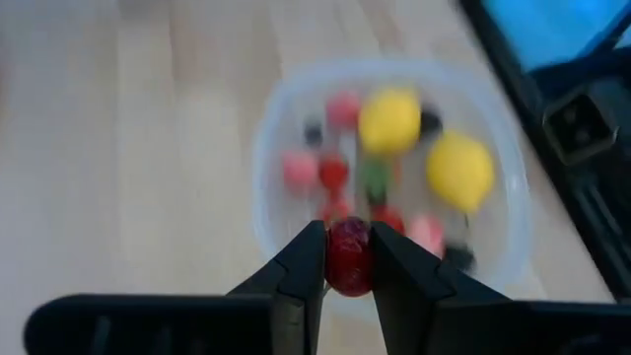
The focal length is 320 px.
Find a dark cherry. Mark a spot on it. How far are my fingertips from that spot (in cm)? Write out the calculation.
Where the fingertips would meet: pixel (347, 236), depth ≈ 11.0 cm
Dark cherry: pixel (349, 251), depth ≈ 9.1 cm
Ahead = object depth − fingertip depth = 9.1 − 11.0 = -1.9 cm
Right of the fingertips ≈ -0.1 cm
Down from the fingertips ≈ 0.1 cm
Distance = √(ahead² + right² + down²) = √((-1.9)² + (-0.1)² + 0.1²) = 1.9 cm
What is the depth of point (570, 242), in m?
0.245
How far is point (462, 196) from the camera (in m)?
0.212
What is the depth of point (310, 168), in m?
0.237
